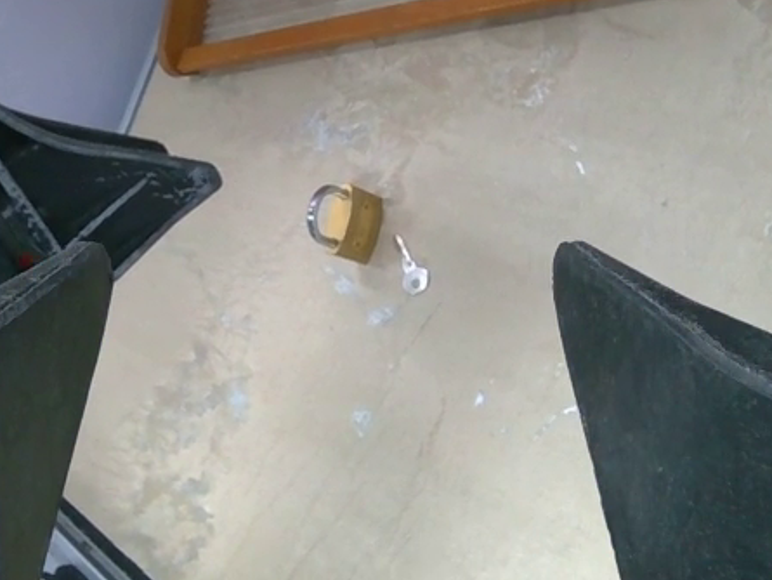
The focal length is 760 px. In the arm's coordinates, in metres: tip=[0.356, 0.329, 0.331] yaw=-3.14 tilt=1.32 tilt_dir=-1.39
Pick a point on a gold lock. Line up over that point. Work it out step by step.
Gold lock: pixel (342, 224)
Going straight down, the gripper lands at: (681, 391)
Gap right in the picture: about -0.183 m
Gap up in the picture: about 0.112 m
Picture right, in the arm's axes = (cos(yaw), sin(yaw)) = (cos(-3.14), sin(-3.14)) = (-1.000, -0.002)
Picture up, in the arm's axes = (-sin(yaw), cos(yaw)) = (0.002, -1.000)
Move = gap right * picture right + gap up * picture up = -0.183 * (-1.000, -0.002) + 0.112 * (0.002, -1.000) = (0.183, -0.112) m
Target = tip + move = (0.356, 0.329) + (0.183, -0.112) = (0.539, 0.217) m
Distance to move = sqrt(0.183^2 + (-0.112)^2) = 0.215 m
Already lined up (within 0.02 m)? 0.215 >= 0.02, so no
